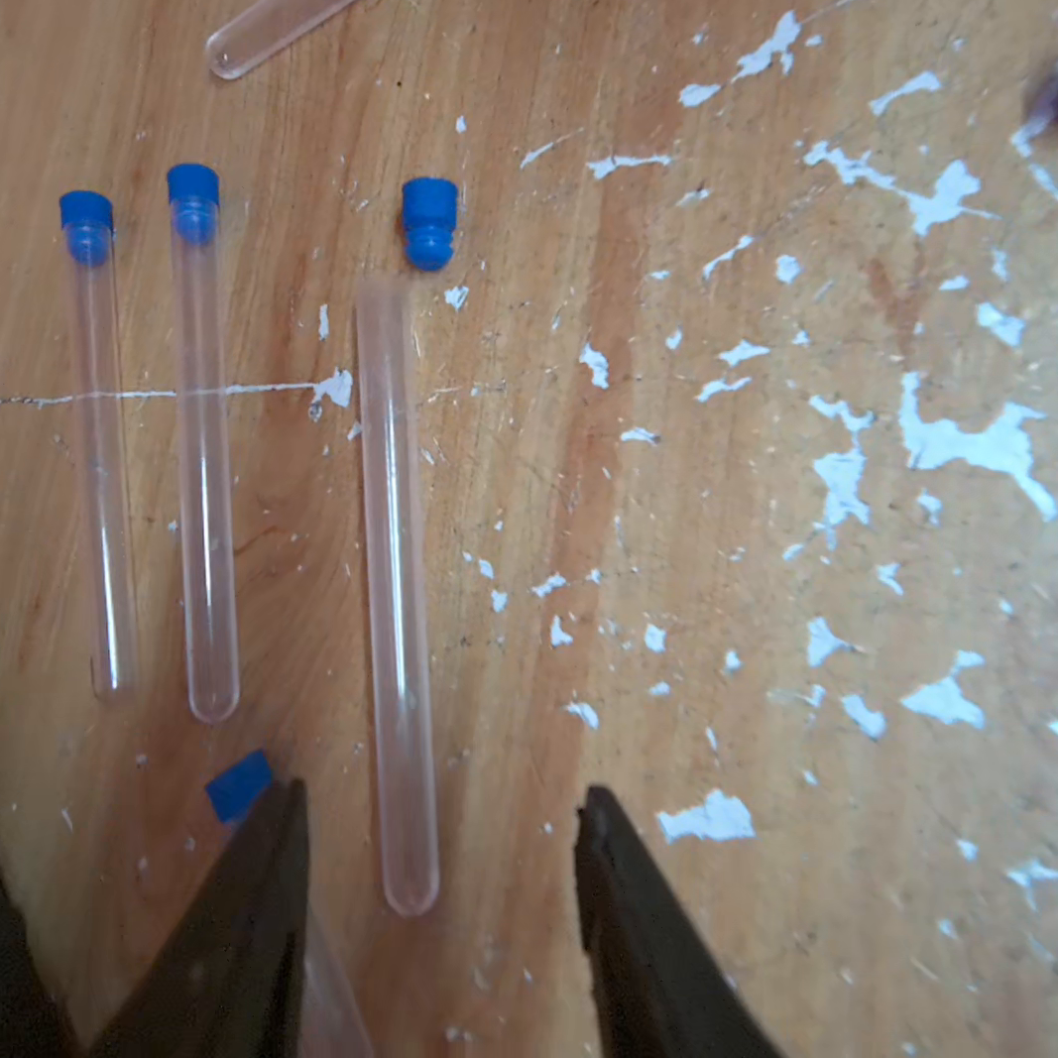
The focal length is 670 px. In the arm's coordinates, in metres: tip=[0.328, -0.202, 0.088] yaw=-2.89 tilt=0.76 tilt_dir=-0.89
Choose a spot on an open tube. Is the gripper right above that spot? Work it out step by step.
Open tube: at (394, 590)
Going straight down, the gripper lands at: (559, 728)
Gap right in the image ≈ -0.044 m
Gap up in the image ≈ 0.031 m
Image right, in the arm's axes = (cos(yaw), sin(yaw)) = (cos(-2.89), sin(-2.89)) = (-0.969, -0.249)
Image up, in the arm's axes = (-sin(yaw), cos(yaw)) = (0.249, -0.969)
Move = gap right · image right + gap up · image up = -0.044 · (-0.969, -0.249) + 0.031 · (0.249, -0.969) = (0.050, -0.019) m
Target = tip + move = (0.328, -0.202) + (0.050, -0.019) = (0.378, -0.221) m
Length of the move = √(0.050² + (-0.019)²) = 0.053 m
Lined up (within 0.02 m)? 0.053 ≥ 0.02, so no
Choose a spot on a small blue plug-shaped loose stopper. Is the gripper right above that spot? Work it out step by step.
Small blue plug-shaped loose stopper: at (428, 221)
Going straight down, the gripper lands at: (559, 728)
Gap right in the image ≈ -0.029 m
Gap up in the image ≈ 0.123 m
Image right, in the arm's axes = (cos(yaw), sin(yaw)) = (cos(-2.89), sin(-2.89)) = (-0.969, -0.249)
Image up, in the arm's axes = (-sin(yaw), cos(yaw)) = (0.249, -0.969)
Move = gap right · image right + gap up · image up = -0.029 · (-0.969, -0.249) + 0.123 · (0.249, -0.969) = (0.059, -0.112) m
Target = tip + move = (0.328, -0.202) + (0.059, -0.112) = (0.387, -0.314) m
Length of the move = √(0.059² + (-0.112)²) = 0.127 m
Lined up (within 0.02 m)? 0.127 ≥ 0.02, so no
